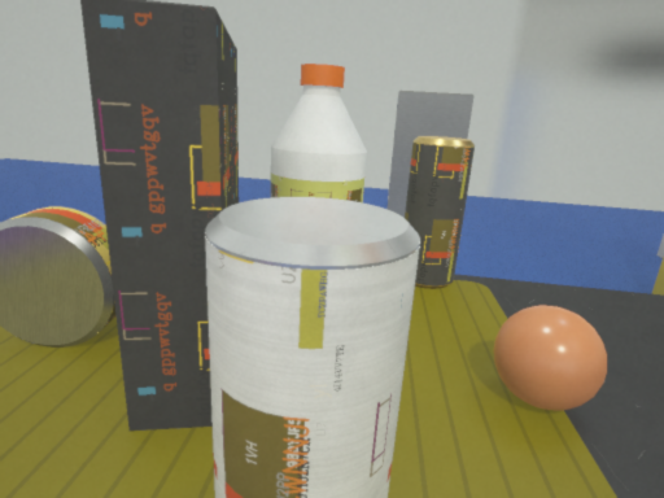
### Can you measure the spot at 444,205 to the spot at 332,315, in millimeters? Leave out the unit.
281

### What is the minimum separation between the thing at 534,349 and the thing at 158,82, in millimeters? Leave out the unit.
148

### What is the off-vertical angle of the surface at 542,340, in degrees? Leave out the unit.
41

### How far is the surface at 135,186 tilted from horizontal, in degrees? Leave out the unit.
90

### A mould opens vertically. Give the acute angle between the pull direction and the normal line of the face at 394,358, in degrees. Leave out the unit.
89

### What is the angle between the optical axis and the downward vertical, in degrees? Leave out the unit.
72

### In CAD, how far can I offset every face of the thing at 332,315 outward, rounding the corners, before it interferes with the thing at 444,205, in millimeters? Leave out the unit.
217

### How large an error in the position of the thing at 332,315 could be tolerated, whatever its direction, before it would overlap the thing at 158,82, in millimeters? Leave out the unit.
27

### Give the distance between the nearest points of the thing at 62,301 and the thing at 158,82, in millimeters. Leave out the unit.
21

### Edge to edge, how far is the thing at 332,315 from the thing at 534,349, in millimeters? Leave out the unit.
93

